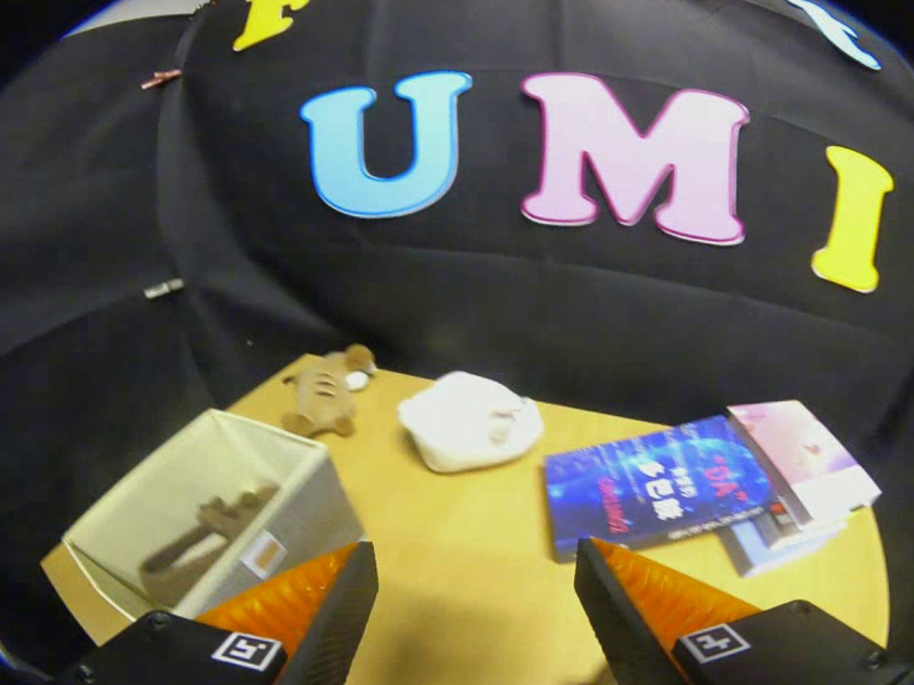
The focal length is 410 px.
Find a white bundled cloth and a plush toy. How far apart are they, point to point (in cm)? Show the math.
White bundled cloth: at (475, 426), depth ≈ 51.2 cm
Plush toy: at (325, 408), depth ≈ 62.7 cm
Difference in the image plane ≈ 24.3 cm
Depth difference = 62.7 − 51.2 = 11.5 cm
Distance = √(difference in the image plane² + depth difference²) = √(24.3² + 11.5²) = 26.9 cm
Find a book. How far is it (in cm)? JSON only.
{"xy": [664, 486], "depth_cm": 43.1}
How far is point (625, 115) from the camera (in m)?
0.456
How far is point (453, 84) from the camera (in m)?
0.499
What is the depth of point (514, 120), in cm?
51.4
